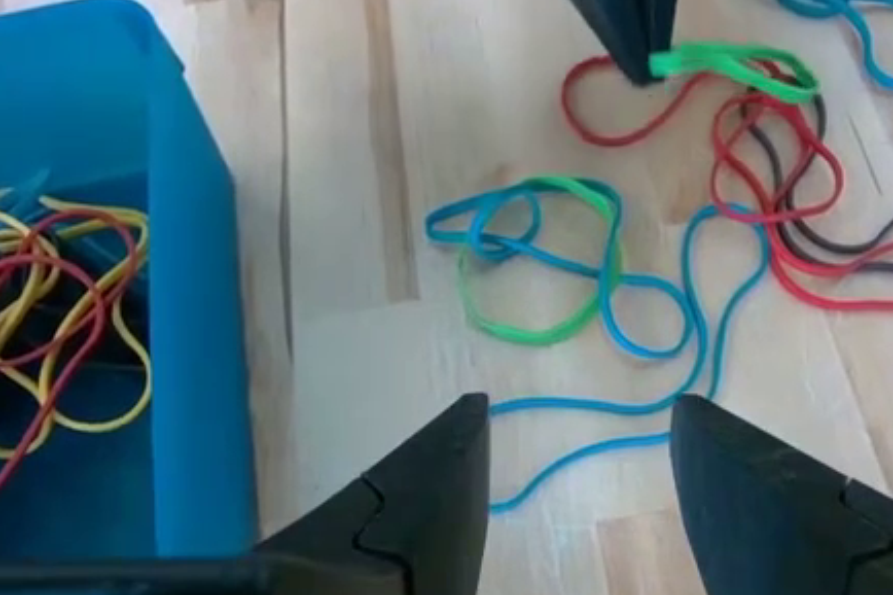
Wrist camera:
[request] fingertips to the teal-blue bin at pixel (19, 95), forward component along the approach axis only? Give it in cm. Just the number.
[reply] 11.9
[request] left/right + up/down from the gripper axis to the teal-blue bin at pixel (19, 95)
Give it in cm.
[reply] 16.8 left; 4.7 up
